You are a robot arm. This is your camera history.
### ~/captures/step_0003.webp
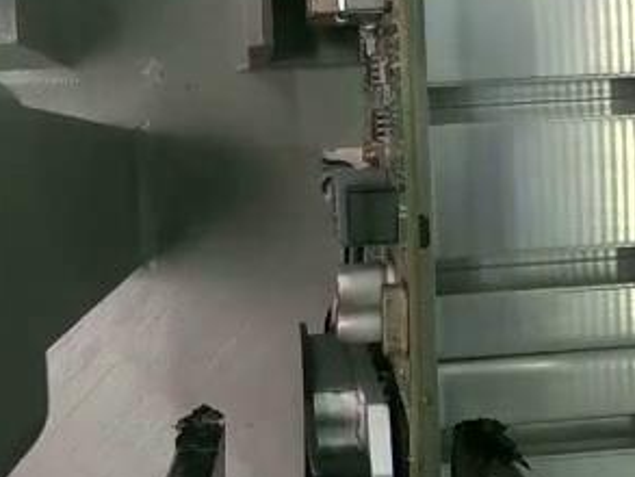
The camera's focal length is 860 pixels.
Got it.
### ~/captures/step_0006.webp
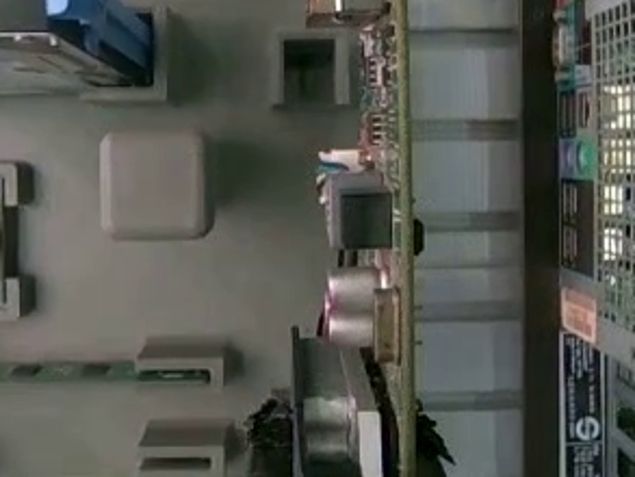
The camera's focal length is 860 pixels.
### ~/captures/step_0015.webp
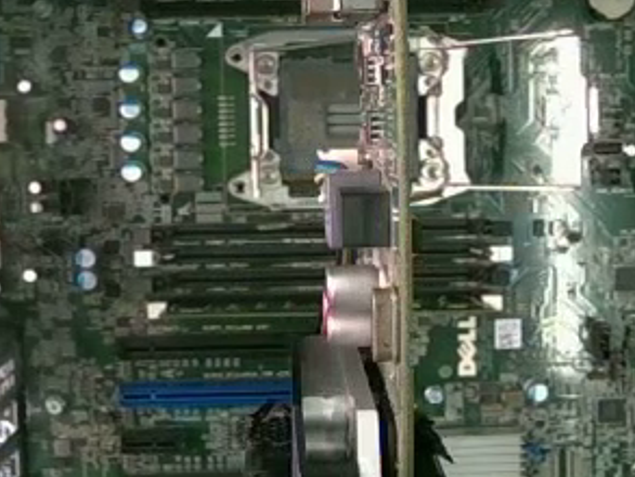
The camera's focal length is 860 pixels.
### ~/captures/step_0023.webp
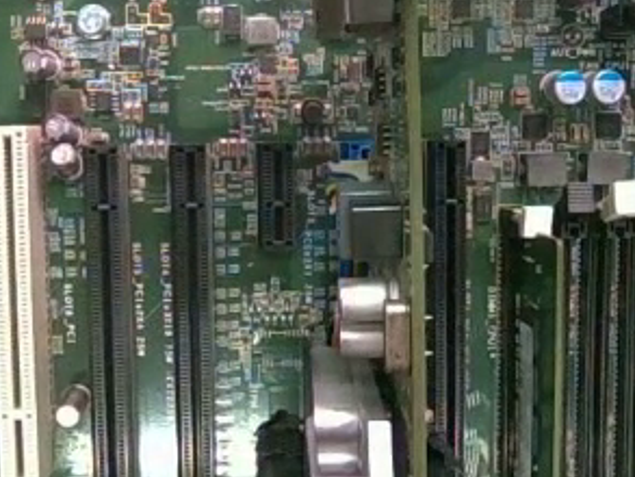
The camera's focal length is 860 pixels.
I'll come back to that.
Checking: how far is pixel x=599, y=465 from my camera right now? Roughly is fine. roughly 0.22 m
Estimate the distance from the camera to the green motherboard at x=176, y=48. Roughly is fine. roughly 0.20 m
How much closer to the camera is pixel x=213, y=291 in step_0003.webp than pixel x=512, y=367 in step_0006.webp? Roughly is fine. 0.19 m
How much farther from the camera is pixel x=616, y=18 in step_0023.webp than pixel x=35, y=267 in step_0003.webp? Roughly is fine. 0.14 m
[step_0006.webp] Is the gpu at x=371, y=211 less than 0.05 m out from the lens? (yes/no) no
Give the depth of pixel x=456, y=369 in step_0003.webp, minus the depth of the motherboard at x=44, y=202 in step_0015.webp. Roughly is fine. -0.16 m
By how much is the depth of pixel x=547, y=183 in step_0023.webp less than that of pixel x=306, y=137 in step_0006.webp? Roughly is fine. 0.16 m
